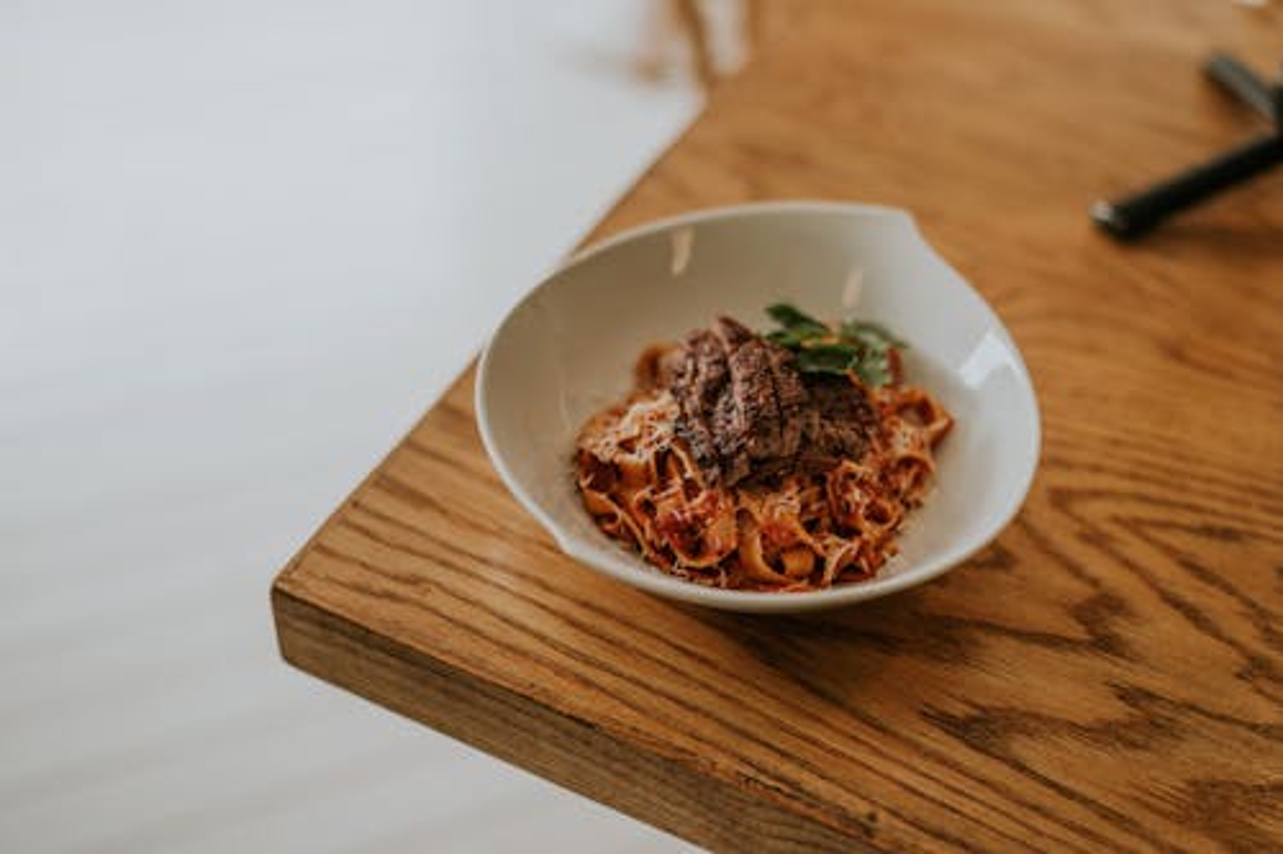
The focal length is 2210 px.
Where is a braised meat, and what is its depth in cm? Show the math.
Pixel: (760, 406)
Edge pixels: (671, 375), (866, 444)
Size in pixels = √((866 - 671)² + (444 - 375)²) = 207 px
Physical size ≈ 8.5 cm
Depth = focal length × physical size / size in pixels = 2210 × 8.5 / 207 = 90.7 cm
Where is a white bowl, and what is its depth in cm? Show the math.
Pixel: (745, 280)
Edge pixels: (483, 357), (1032, 388)
Size in pixels = √((1032 - 483)² + (388 - 357)²) = 550 px
Physical size ≈ 24.5 cm
Depth = focal length × physical size / size in pixels = 2210 × 24.5 / 550 = 98.4 cm
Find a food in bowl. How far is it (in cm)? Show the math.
Pixel: (763, 455)
Edge pixels: (576, 480), (950, 427)
Size in pixels = √((950 - 576)² + (480 - 427)²) = 378 px
Physical size ≈ 15.6 cm
Depth = focal length × physical size / size in pixels = 2210 × 15.6 / 378 = 91.2 cm
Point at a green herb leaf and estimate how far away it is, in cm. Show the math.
Pixel: (835, 344)
Edge pixels: (768, 314), (889, 360)
Size in pixels = √((889 - 768)² + (360 - 314)²) = 129 px
Physical size ≈ 5.6 cm
Depth = focal length × physical size / size in pixels = 2210 × 5.6 / 129 = 95.9 cm
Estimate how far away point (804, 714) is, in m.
0.87
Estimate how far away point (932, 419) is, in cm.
96.7
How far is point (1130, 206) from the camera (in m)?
1.14
